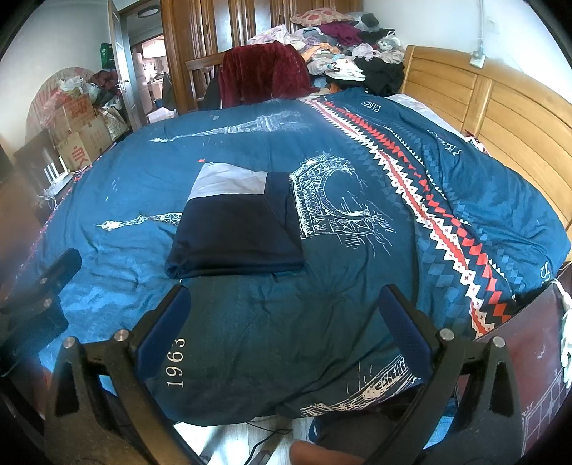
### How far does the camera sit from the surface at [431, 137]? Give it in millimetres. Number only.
548

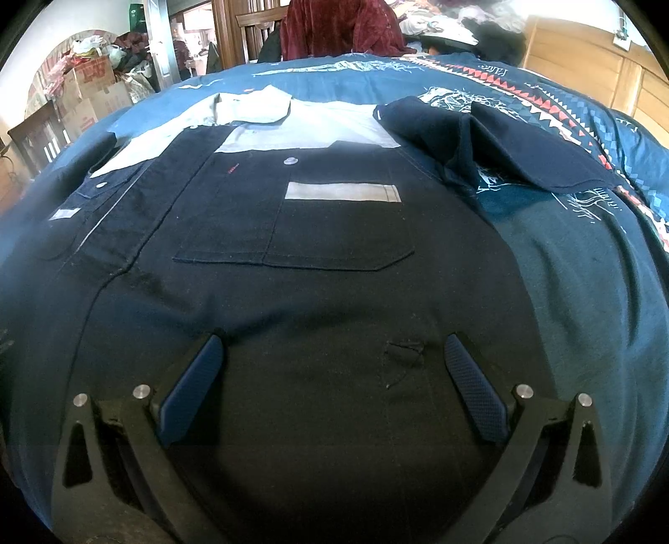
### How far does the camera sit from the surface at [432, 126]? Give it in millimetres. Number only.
194

